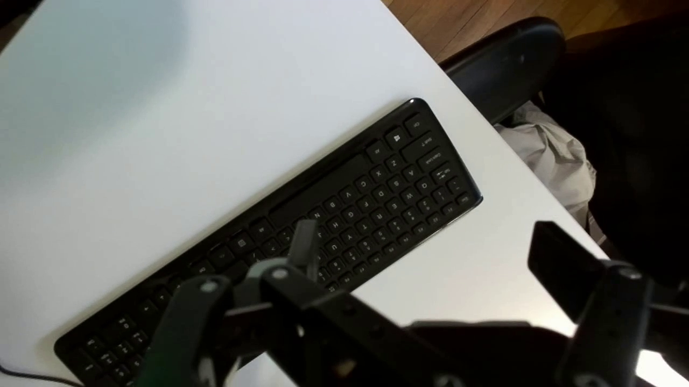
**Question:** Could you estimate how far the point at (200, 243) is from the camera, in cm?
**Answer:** approx. 39 cm

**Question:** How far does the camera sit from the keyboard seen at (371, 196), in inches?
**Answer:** approx. 16 in

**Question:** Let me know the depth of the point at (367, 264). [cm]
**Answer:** approx. 42 cm

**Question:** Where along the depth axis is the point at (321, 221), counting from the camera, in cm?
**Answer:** approx. 40 cm

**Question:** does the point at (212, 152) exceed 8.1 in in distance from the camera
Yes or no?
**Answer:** yes

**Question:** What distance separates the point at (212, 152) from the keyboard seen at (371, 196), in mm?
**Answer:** approx. 162 mm

